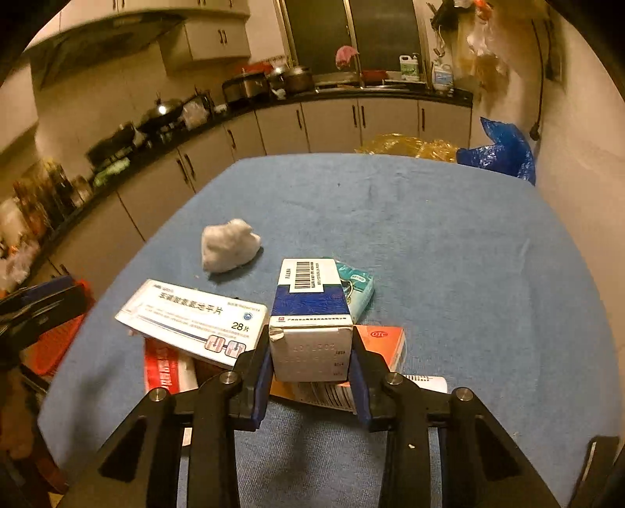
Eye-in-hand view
Operator: Work out how far the blue-and-white box at <311, 305> is from the orange box at <385, 344>. Reply in plain English.
Robot: ~4.8 cm
Operator: Looking at the picture, what's the actual width of the crumpled white paper ball? Reply in plain English.
Robot: Best guess: 4.8 cm.
Operator: So how far away from us is the crumpled white paper ball in this picture? Reply in plain English.
Robot: Roughly 22.5 cm from the viewpoint.
Operator: The red-and-white packet at <164, 367> from the crumpled white paper ball at <229, 246>, distance? Reply in plain English.
Robot: I get 12.9 cm.
